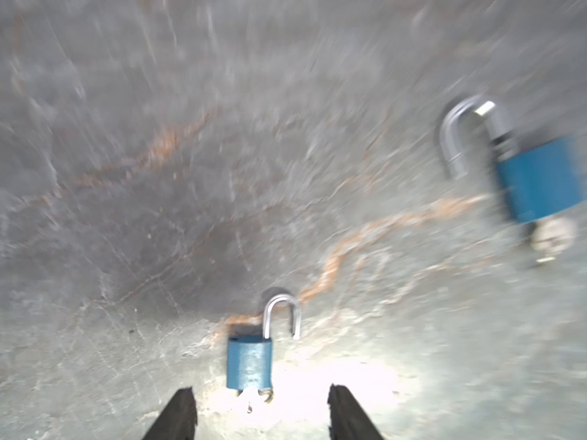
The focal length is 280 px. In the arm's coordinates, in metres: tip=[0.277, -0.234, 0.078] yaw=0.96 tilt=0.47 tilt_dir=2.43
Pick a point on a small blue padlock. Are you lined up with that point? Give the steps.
Small blue padlock: pixel (250, 358)
Going straight down, the gripper lands at: (248, 346)
Error right in the picture ≈ 0.001 m
Error up in the picture ≈ -0.007 m
Picture right, in the arm's axes = (cos(yaw), sin(yaw)) = (cos(0.96), sin(0.96)) = (0.574, 0.819)
Picture up, in the arm's axes = (-sin(yaw), cos(yaw)) = (-0.819, 0.574)
Move = error right × picture right + error up × picture up = 0.001 × (0.574, 0.819) + (-0.007) × (-0.819, 0.574) = (0.006, -0.003) m
Goal = tip + move = (0.277, -0.234) + (0.006, -0.003) = (0.283, -0.237) m
Length of the move = √(0.006² + (-0.003)²) = 0.007 m
Lined up (within 0.02 m)? 0.007 < 0.02, so yes
